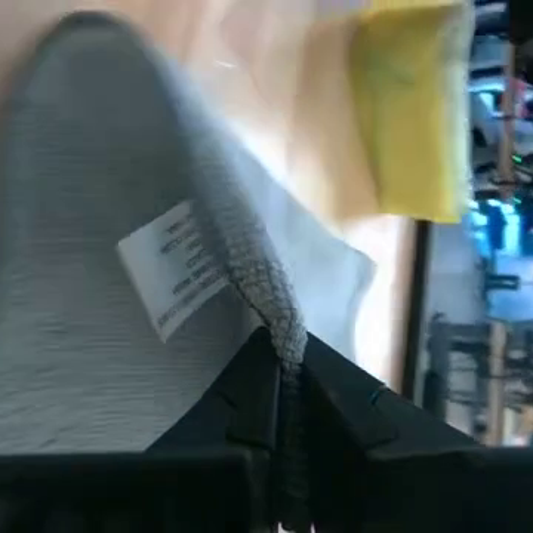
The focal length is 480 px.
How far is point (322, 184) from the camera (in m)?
0.324
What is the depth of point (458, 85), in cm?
35.2
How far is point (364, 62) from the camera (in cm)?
36.3
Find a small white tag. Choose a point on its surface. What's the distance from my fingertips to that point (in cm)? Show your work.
Where the fingertips would meet: pixel (295, 349), depth: about 10.9 cm
Small white tag: pixel (171, 267), depth: about 17.9 cm
Forward = object depth - fingertip depth = 17.9 - 10.9 = 7.0 cm
Right of the fingertips: about -3.9 cm
Down from the fingertips: about -1.9 cm
Total distance = sqrt(forward^2 + right^2 + down^2) = sqrt(7.0^2 + (-3.9)^2 + (-1.9)^2) = 8.2 cm
